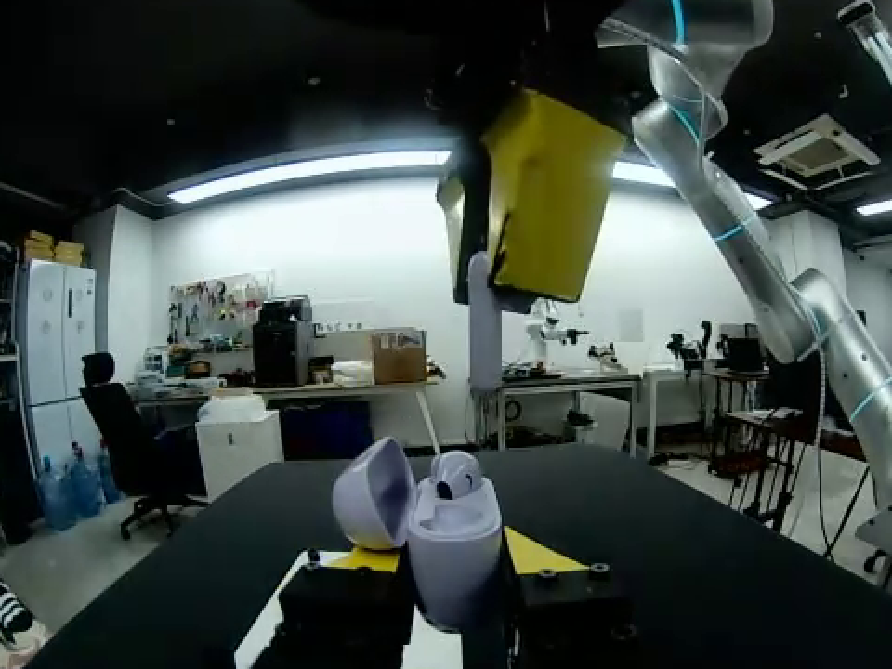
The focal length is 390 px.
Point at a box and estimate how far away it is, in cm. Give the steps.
Pixel: (400, 348)
Edges: (397, 328), (400, 381)
Size in the image = √((400 - 397)² + (381 - 328)²) = 53 px
True size ≈ 35.0 cm
Distance from the camera = focal length · true size / size in the image = 390 · 35.0 / 53 = 257.5 cm
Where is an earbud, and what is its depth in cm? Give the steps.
Pixel: (458, 474)
Edges: (433, 484), (476, 463)
Size in the image = √((476 - 433)² + (484 - 463)²) = 48 px
True size ≈ 1.4 cm
Distance from the camera = focal length · true size / size in the image = 390 · 1.4 / 48 = 11.4 cm
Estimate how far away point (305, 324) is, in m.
2.718
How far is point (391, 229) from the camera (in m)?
3.040
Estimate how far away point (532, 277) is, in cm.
7.2
